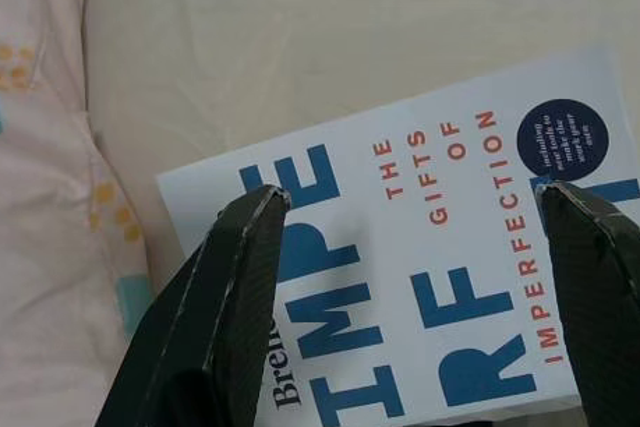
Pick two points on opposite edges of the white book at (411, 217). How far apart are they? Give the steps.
Real size ≈ 14.1 cm
Edges: (380, 107), (468, 416)
Apparent size = sqrt((468 - 380)^2 + (416 - 107)^2) = 321 px
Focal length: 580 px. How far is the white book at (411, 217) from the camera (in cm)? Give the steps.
Distance = focal length * real size / apparent size = 580 * 14.1 / 321 = 25.5 cm
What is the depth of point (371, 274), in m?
0.256
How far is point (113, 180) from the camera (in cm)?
28.9
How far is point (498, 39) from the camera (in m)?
0.296
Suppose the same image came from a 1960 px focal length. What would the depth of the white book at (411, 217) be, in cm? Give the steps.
Distance = focal length * real size / apparent size = 1960 * 14.1 / 321 = 86.1 cm
